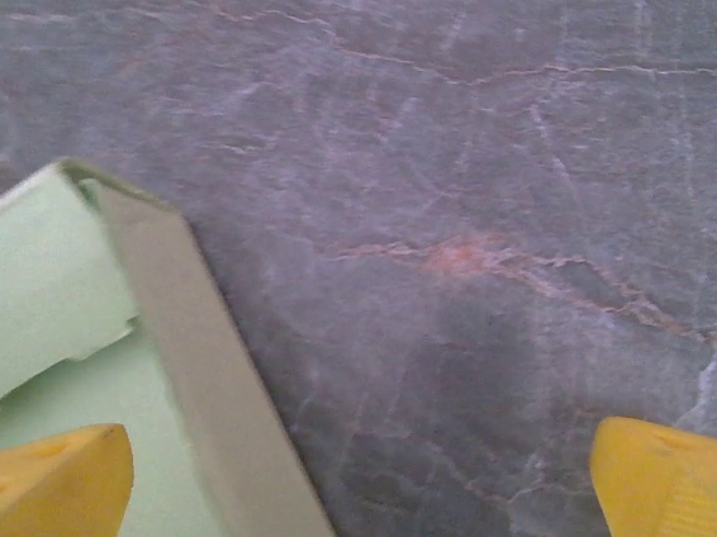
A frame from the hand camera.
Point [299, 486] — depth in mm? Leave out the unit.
120

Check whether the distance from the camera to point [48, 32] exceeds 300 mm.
No

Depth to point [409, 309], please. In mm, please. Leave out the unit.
128

